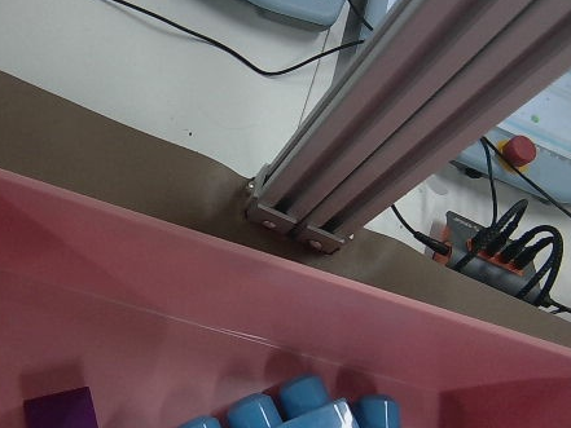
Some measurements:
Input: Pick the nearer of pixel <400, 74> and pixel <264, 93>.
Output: pixel <400, 74>
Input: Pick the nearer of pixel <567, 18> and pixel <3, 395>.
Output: pixel <567, 18>
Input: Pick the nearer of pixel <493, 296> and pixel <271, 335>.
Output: pixel <271, 335>
